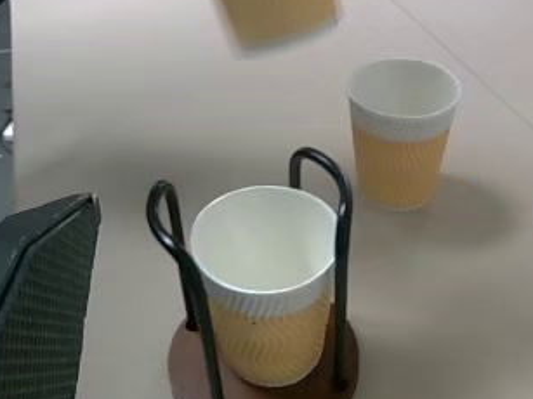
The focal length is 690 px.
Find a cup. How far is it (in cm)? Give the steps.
Location: (403, 101)
Edge pixels: (404, 59), (404, 209)
Size in the image = 209 - 59 = 150 px
Physical size ≈ 9.9 cm
Depth = focal length * physical size / size in the image = 690 * 9.9 / 150 = 45.5 cm
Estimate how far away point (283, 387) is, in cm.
35.4
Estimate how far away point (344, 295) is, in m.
0.312
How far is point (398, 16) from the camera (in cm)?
69.1
